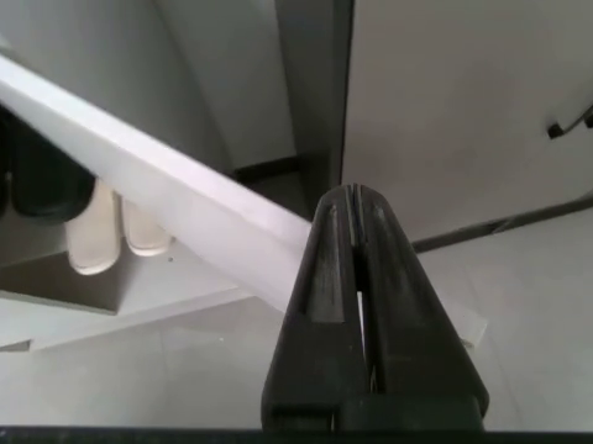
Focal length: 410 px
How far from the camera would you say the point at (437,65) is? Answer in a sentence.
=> From the viewpoint of this photo, the point at (437,65) is 0.318 meters away.
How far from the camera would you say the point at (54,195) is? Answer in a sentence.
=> From the viewpoint of this photo, the point at (54,195) is 0.426 meters away.
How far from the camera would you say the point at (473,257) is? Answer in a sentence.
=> From the viewpoint of this photo, the point at (473,257) is 1.016 meters away.
